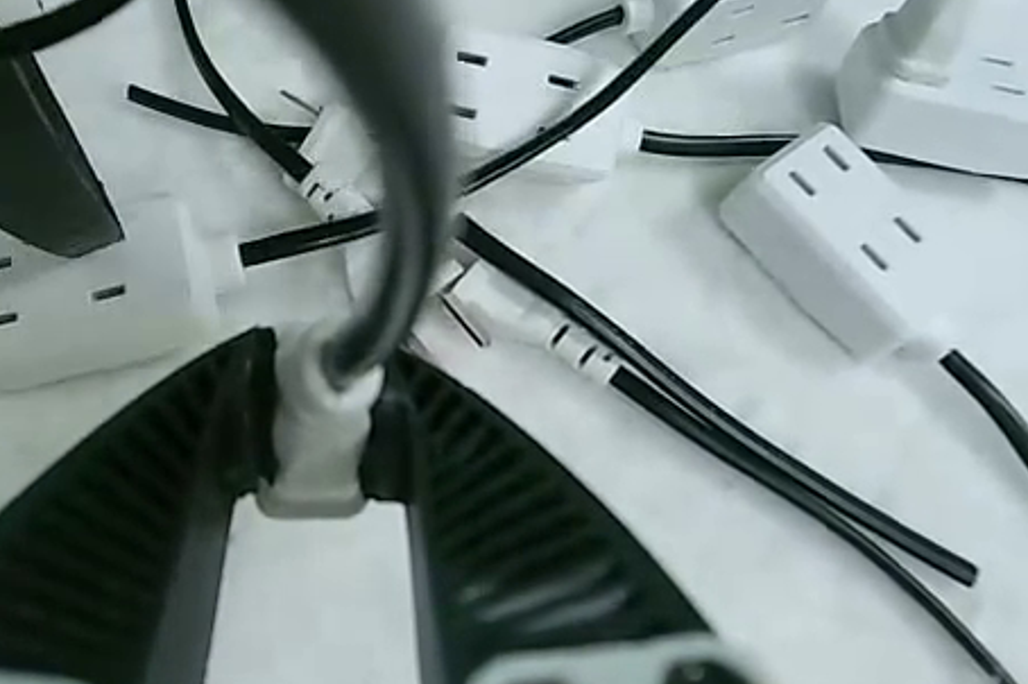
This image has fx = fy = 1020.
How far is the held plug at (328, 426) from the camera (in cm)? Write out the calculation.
Real span: about 1.2 cm
Opposite edges: (273, 419), (368, 432)
Span in pixels = sqrt((368 - 273)^2 + (432 - 419)^2) = 96 px
Distance from the camera = focal length * real span / span in pixels = 1020 * 1.2 / 96 = 12.8 cm
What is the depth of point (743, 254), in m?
0.24
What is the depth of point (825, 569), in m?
0.20
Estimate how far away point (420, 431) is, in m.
0.11
